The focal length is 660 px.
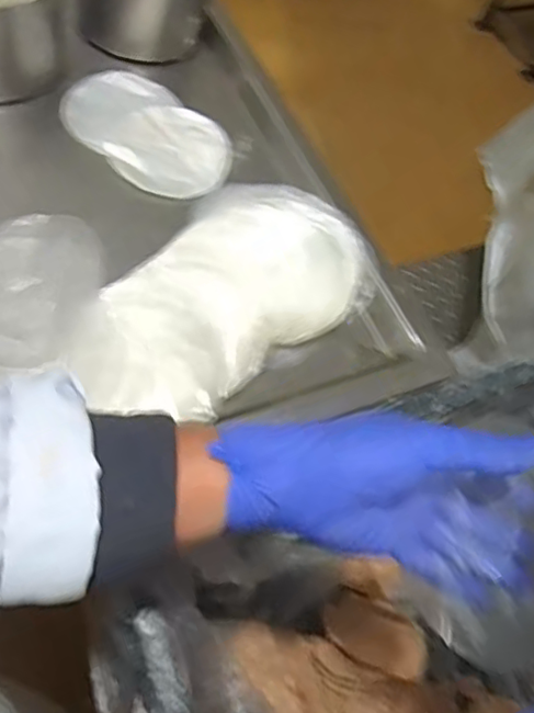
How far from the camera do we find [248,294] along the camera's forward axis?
533 millimetres

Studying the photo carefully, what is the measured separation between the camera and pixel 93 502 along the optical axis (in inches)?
12.03

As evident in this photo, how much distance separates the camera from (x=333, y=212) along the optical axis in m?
0.637

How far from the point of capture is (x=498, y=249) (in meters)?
1.139

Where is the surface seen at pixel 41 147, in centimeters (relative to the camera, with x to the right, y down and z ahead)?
(-22.0, -20.4, 61.1)

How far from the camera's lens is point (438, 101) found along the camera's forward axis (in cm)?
221.8

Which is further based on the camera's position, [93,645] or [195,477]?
[93,645]

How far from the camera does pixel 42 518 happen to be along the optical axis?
11.73 inches

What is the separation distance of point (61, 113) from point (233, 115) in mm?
249

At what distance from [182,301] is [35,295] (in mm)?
123

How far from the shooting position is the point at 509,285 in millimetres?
1061

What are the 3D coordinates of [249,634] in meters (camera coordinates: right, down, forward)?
(-0.019, 0.253, 0.653)

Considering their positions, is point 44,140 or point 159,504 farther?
point 44,140

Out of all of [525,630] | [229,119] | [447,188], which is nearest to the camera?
[525,630]

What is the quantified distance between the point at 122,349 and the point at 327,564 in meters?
0.296

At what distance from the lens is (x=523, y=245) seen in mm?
1044

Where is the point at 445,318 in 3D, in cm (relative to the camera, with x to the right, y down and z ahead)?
(35.1, -8.2, 135.4)

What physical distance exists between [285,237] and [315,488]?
27.9cm

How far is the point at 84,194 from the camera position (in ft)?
1.957

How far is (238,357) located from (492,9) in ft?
7.857

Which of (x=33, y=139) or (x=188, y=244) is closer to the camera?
(x=188, y=244)

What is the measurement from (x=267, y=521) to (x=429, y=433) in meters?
0.089

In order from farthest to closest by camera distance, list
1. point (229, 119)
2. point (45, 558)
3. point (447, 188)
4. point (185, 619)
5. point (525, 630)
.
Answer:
point (447, 188) → point (229, 119) → point (185, 619) → point (525, 630) → point (45, 558)
